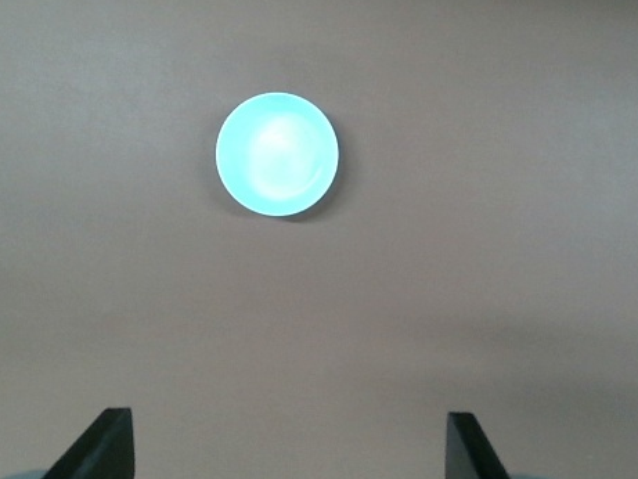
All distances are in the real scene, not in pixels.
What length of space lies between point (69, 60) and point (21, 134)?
0.096 meters

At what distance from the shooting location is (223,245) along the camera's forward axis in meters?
0.581

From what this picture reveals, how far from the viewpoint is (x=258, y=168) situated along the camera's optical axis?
0.561 metres

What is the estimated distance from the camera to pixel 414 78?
55.5 centimetres

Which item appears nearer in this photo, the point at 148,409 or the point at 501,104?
the point at 501,104

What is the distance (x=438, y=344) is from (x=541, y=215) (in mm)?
178

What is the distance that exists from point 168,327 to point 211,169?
180mm

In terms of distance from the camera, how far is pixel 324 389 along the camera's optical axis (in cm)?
59.5

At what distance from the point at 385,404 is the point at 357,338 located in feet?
0.268

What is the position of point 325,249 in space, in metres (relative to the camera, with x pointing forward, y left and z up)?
(0.578, -0.008, -0.011)

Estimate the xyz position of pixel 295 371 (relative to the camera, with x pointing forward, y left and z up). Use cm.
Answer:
(59.4, 2.6, -14.5)

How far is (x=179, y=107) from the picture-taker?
0.566m

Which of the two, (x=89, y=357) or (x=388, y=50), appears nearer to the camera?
(x=388, y=50)

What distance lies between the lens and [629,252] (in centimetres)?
56.7

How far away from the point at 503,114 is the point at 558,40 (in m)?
0.094

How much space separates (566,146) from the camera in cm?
55.7

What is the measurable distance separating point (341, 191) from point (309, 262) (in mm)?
83

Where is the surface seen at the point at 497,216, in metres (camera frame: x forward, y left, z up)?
(0.567, -0.191, 0.025)

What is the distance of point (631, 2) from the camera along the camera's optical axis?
539 mm

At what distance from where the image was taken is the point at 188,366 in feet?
1.958

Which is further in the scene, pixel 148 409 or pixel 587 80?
pixel 148 409
